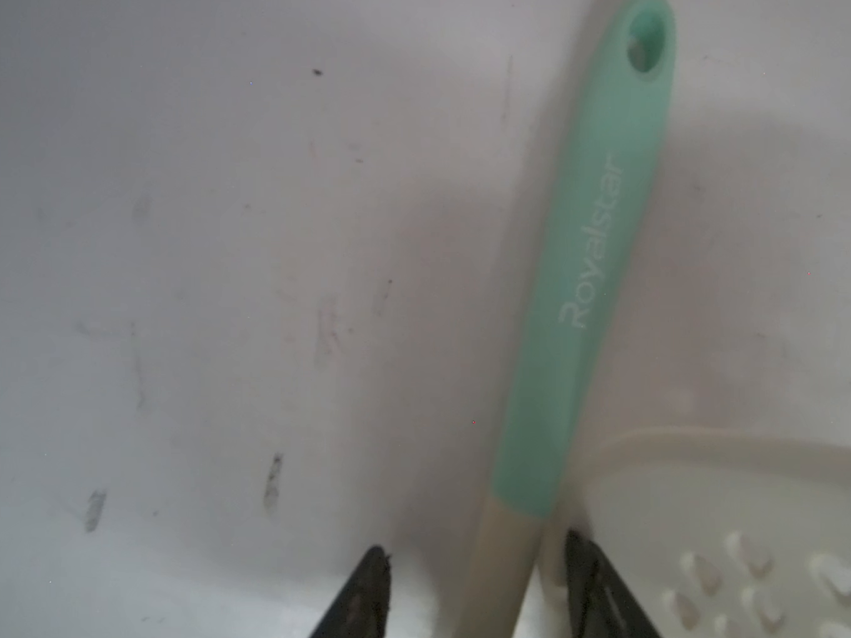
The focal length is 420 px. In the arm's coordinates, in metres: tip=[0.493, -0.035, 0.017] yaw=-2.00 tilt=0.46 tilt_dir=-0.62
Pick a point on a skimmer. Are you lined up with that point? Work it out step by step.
Skimmer: at (588, 249)
Spot straight below the gripper: (478, 561)
Offset right in the image ~ 0.022 m
Offset up in the image ~ 0.064 m
Image right, in the arm's axes = (cos(yaw), sin(yaw)) = (cos(-2.00), sin(-2.00)) = (-0.416, -0.909)
Image up, in the arm's axes = (-sin(yaw), cos(yaw)) = (0.909, -0.416)
Move = offset right * image right + offset up * image up = 0.022 * (-0.416, -0.909) + 0.064 * (0.909, -0.416) = (0.049, -0.047) m
Goal = tip + move = (0.493, -0.035) + (0.049, -0.047) = (0.542, -0.082) m
Distance to move = sqrt(0.049**2 + (-0.047)**2) = 0.068 m
Lined up (within 0.02 m)? 0.068 >= 0.02, so no
